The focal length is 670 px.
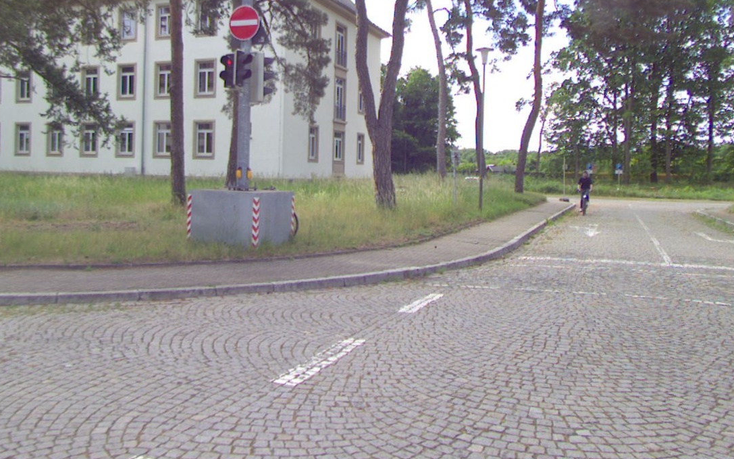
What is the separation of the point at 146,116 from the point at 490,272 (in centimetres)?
3355

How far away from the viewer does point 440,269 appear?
1140 cm

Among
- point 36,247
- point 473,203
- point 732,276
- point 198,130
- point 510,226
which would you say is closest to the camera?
point 36,247

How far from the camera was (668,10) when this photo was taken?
33.3m

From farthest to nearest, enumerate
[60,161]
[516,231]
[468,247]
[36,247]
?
[60,161]
[516,231]
[468,247]
[36,247]

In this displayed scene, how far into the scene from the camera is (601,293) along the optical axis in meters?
9.00

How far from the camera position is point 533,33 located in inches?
1803

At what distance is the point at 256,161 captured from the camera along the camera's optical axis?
37.5 m

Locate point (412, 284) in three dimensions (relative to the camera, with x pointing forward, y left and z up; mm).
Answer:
(9746, -634, -746)

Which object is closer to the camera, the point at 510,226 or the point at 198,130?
the point at 510,226

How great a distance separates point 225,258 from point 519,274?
4651 mm

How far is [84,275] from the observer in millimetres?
8881

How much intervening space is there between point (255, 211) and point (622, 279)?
576cm

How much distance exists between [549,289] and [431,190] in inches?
390

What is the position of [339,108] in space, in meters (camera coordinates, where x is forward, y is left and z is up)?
(44.79, 1.84, 7.86)

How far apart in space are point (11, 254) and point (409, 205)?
10.4 metres

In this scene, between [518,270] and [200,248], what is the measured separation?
521cm

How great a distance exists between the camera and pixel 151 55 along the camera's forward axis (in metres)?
39.5

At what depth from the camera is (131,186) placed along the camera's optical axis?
27.4 meters

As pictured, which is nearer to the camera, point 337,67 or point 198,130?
point 198,130

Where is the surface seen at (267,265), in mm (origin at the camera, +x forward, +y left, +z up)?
(10368, 1559, -532)

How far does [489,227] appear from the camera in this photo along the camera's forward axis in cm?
1849

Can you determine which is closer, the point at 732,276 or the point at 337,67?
the point at 732,276
